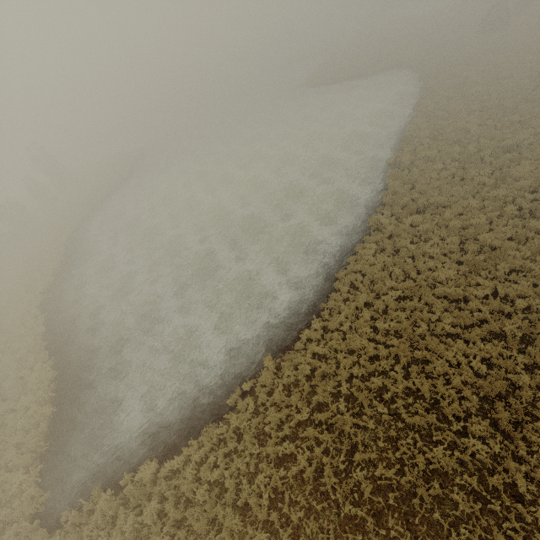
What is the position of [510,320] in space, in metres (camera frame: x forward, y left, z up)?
(10.60, -9.46, -1.97)

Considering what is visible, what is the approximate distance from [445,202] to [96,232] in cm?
3355

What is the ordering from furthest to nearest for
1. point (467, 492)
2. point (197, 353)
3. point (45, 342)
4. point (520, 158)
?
point (45, 342), point (520, 158), point (197, 353), point (467, 492)

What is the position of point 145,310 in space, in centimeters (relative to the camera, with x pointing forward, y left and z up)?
(1836, 846, -278)

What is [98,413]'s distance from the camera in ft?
44.9

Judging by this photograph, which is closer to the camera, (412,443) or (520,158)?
(412,443)

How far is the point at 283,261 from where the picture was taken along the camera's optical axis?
17.6 m

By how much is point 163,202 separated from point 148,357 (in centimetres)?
2119

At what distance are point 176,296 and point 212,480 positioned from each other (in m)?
11.4

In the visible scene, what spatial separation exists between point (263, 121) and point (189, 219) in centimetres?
2540

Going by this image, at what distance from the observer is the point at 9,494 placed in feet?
38.1

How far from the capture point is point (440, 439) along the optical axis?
8719 mm

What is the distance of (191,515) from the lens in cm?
936

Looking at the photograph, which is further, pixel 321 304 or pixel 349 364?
pixel 321 304

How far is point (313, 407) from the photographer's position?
420 inches

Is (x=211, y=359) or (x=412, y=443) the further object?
(x=211, y=359)

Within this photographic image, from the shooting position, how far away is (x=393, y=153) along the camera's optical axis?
73.7 ft

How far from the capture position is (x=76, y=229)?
33438mm

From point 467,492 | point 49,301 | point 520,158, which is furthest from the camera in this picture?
point 49,301
